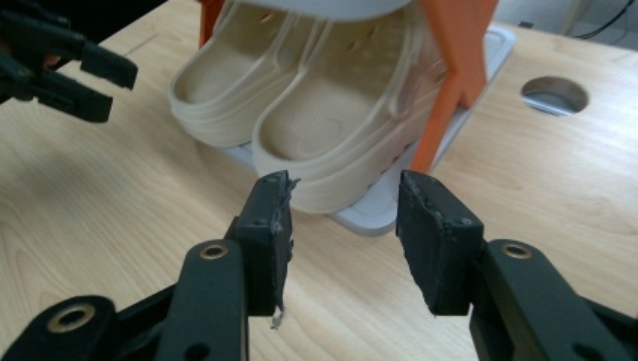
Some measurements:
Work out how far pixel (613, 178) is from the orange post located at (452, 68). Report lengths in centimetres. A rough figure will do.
approx 15cm
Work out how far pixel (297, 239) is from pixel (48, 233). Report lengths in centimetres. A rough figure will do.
approx 23cm
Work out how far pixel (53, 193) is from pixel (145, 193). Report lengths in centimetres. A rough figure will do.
approx 10cm
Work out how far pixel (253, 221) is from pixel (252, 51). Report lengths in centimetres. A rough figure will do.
approx 28cm
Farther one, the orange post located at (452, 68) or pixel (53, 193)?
It would be pixel (53, 193).
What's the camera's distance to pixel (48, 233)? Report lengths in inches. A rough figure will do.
Looks like 11in.
